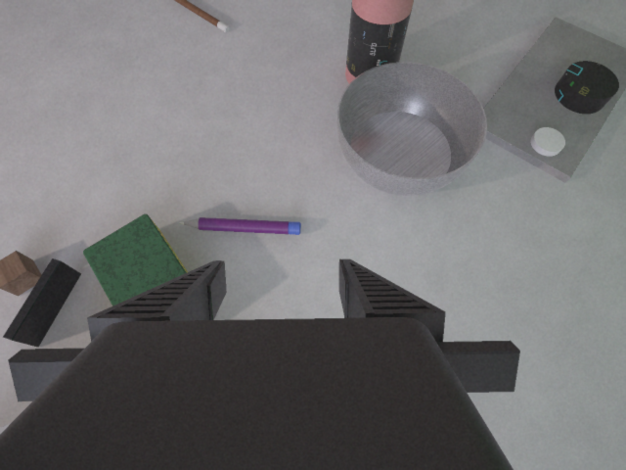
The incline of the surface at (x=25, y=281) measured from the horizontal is 90 degrees.
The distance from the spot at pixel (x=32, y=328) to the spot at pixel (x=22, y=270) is 0.05 metres.
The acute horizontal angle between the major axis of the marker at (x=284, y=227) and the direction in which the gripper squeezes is 4 degrees.
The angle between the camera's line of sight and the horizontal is 65 degrees.
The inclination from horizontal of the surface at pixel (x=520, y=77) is 0 degrees.
